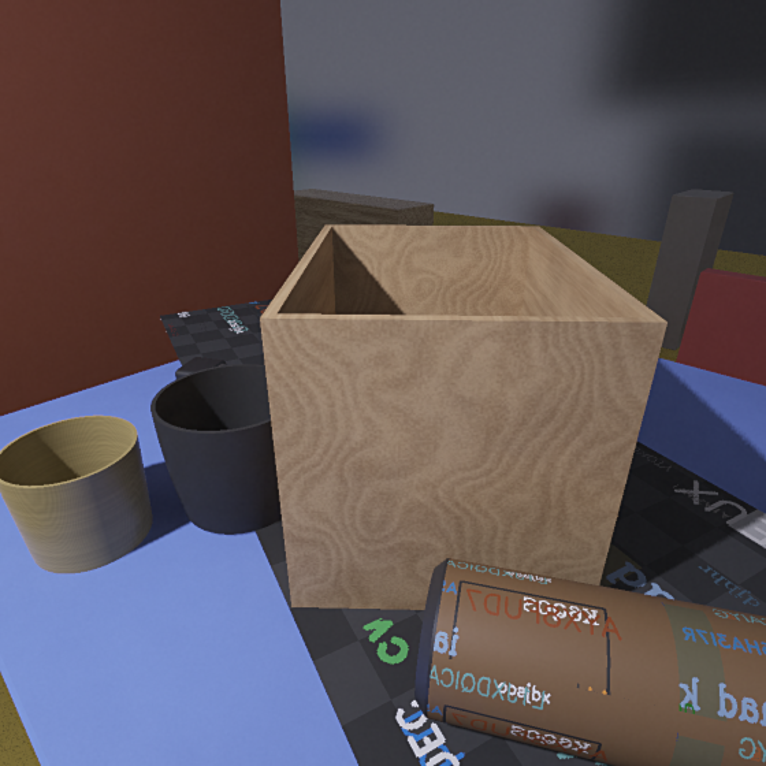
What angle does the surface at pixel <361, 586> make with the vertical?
Approximately 0 deg
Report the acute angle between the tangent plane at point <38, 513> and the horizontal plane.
Approximately 87 deg
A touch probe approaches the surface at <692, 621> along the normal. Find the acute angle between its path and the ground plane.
Approximately 82 deg
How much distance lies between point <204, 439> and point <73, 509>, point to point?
Approximately 65 millimetres
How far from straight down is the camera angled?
Approximately 63 deg
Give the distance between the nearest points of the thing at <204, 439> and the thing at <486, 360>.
Approximately 4 millimetres
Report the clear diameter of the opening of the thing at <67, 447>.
Approximately 59 millimetres
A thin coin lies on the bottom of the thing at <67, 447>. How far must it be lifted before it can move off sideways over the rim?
Approximately 51 millimetres
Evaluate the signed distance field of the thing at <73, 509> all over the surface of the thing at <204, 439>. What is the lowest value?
Approximately 9 millimetres
